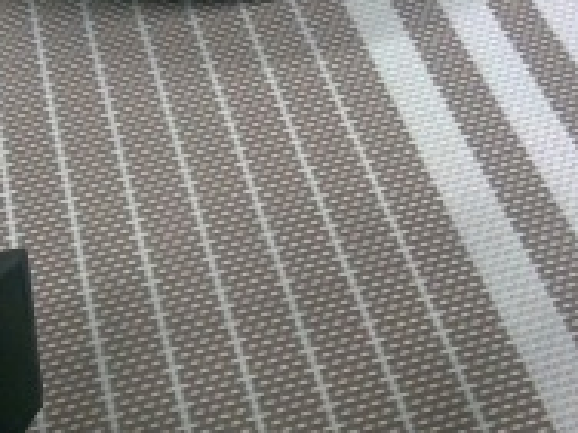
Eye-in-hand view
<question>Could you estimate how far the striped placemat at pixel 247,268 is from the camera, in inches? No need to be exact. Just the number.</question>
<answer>5</answer>
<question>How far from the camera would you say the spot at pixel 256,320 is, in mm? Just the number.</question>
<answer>130</answer>
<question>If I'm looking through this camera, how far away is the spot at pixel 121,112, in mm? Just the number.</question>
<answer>157</answer>
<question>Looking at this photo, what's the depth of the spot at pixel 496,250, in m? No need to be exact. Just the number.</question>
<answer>0.14</answer>
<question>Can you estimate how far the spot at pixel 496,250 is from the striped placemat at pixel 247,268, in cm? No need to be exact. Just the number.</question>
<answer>5</answer>
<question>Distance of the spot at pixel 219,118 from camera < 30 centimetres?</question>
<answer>Yep</answer>
